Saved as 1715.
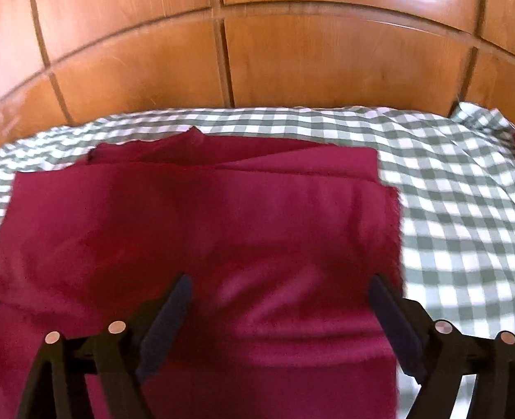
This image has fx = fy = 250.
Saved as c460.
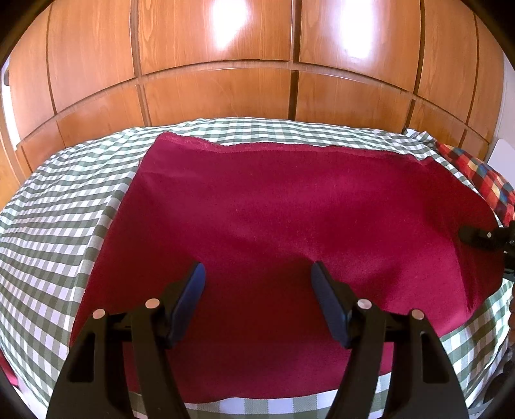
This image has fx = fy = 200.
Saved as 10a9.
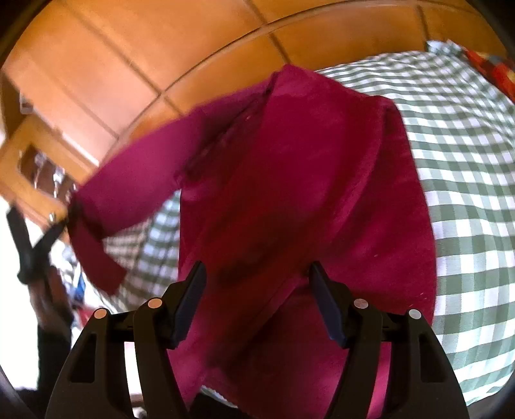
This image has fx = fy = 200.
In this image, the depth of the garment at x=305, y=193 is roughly 15 centimetres.
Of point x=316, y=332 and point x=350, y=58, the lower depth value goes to point x=316, y=332.
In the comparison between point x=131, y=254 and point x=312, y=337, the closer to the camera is point x=312, y=337.
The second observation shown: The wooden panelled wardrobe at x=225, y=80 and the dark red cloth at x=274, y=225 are 43 centimetres apart.
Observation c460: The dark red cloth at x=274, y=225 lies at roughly 14 centimetres from the camera.
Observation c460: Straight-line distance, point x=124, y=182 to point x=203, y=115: 32 centimetres.
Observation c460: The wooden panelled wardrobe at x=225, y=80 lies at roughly 39 centimetres from the camera.
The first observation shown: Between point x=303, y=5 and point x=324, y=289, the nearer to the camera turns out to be point x=324, y=289.
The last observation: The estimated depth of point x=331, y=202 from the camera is 14 centimetres.
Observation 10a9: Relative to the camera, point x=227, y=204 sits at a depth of 18 centimetres.
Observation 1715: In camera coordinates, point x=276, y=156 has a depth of 20 centimetres.
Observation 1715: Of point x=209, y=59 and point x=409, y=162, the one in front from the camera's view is point x=409, y=162.
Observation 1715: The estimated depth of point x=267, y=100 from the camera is 38 centimetres.
